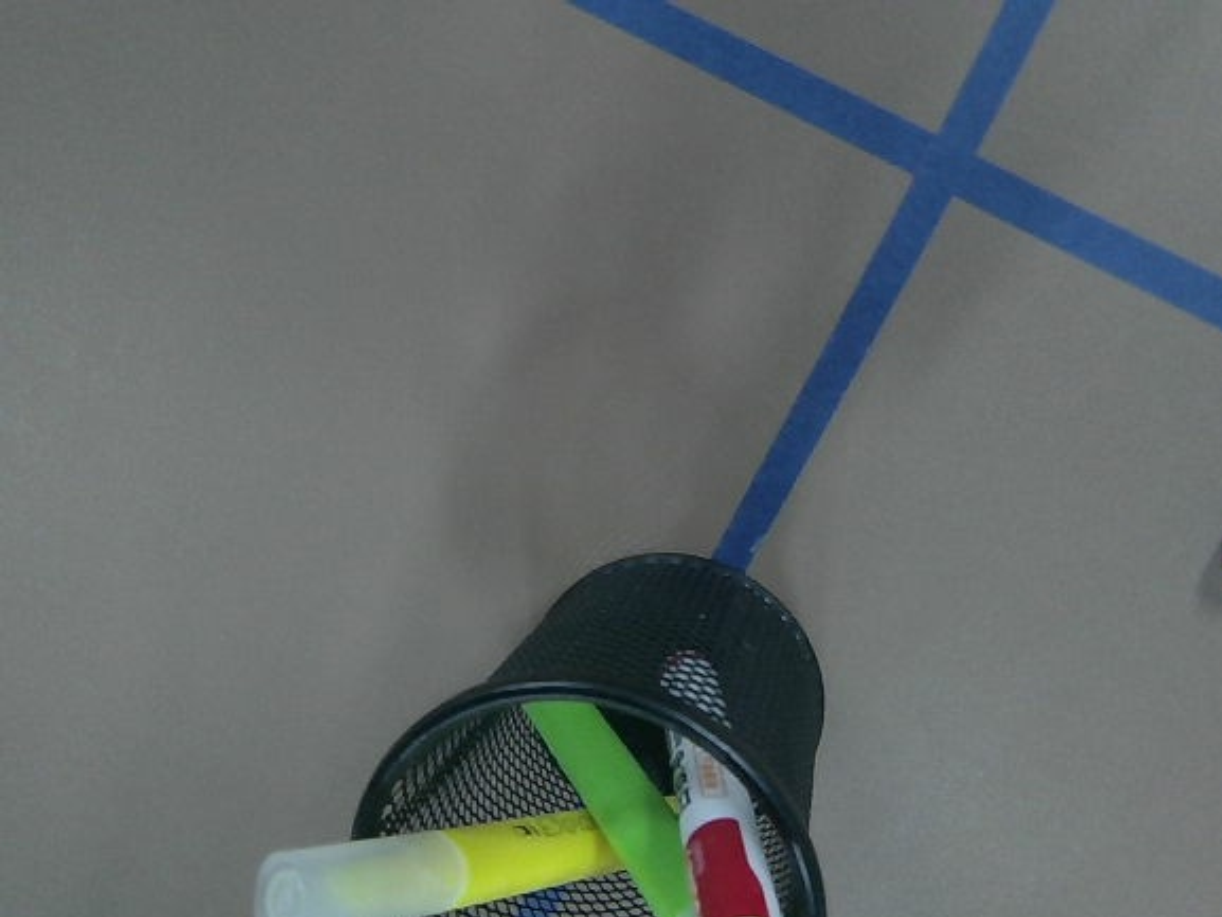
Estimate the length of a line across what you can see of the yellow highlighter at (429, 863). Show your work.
Real size ≈ 1.4 cm
Opposite edges: (423, 833), (441, 912)
Apparent size = √((441 - 423)² + (912 - 833)²) = 81 px
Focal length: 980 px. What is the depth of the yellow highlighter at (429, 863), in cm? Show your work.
Depth = focal length · real size / apparent size = 980 · 1.4 / 81 = 16.9 cm
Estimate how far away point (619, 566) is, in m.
0.264
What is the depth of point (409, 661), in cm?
28.3
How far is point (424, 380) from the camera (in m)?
0.263
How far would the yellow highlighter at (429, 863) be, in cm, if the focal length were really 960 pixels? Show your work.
Depth = focal length · real size / apparent size = 960 · 1.4 / 81 = 16.6 cm
